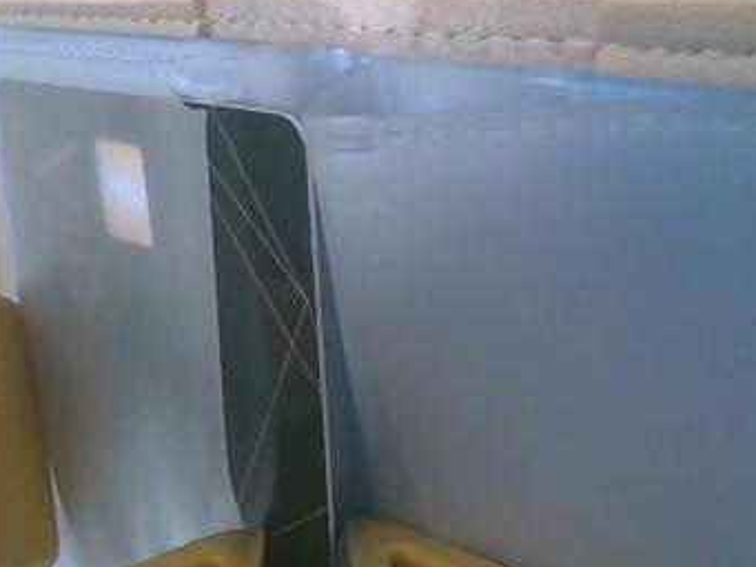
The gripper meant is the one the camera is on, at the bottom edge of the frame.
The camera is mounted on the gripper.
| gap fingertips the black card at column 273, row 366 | 2.3 cm |
